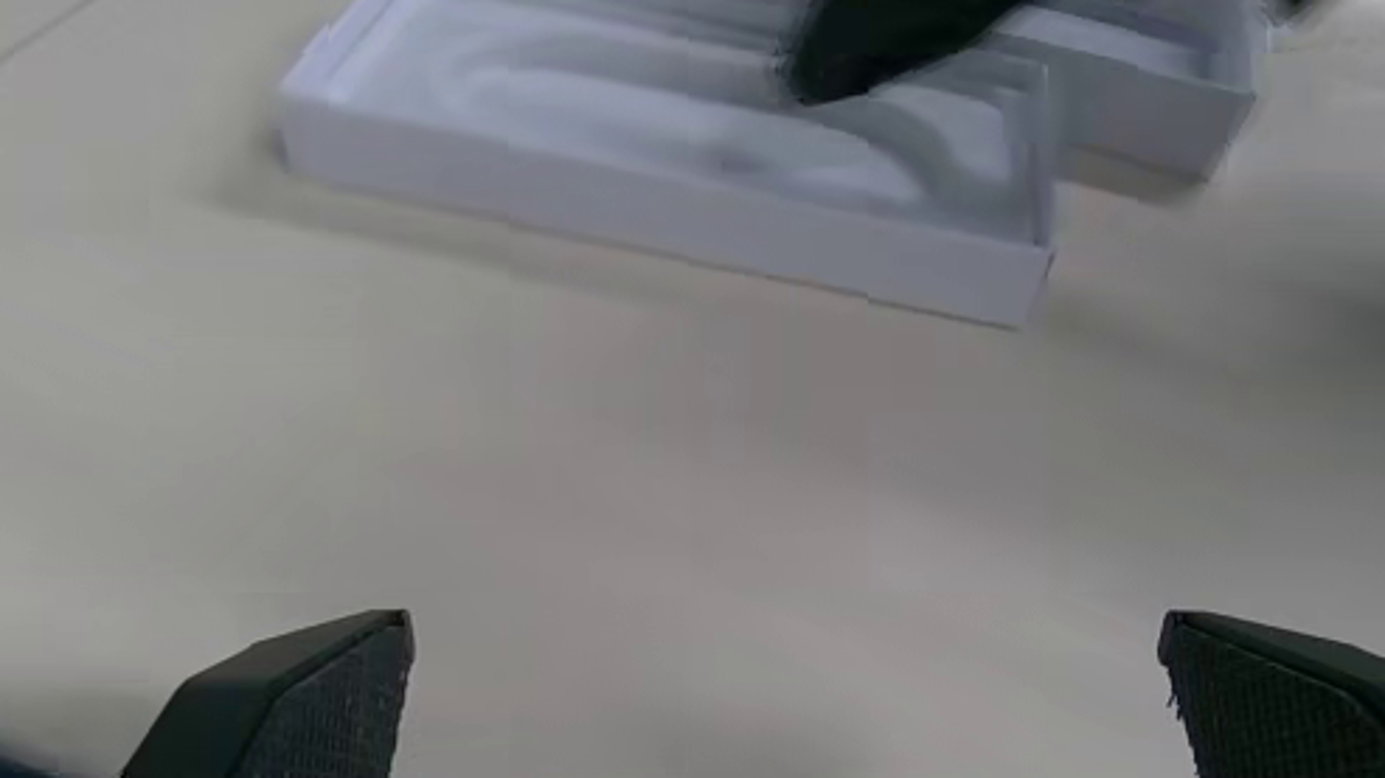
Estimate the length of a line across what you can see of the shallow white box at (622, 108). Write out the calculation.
True size ≈ 16.7 cm
Edge pixels: (314, 43), (1050, 200)
Apparent size = √((1050 − 314)² + (200 − 43)²) = 753 px
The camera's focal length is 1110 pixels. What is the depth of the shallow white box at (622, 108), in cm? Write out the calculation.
Distance = focal length × true size / apparent size = 1110 × 16.7 / 753 = 24.6 cm
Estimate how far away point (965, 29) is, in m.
0.232
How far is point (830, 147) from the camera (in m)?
0.256
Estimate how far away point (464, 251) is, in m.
0.219
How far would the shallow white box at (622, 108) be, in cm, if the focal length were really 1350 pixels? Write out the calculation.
Distance = focal length × true size / apparent size = 1350 × 16.7 / 753 = 29.9 cm
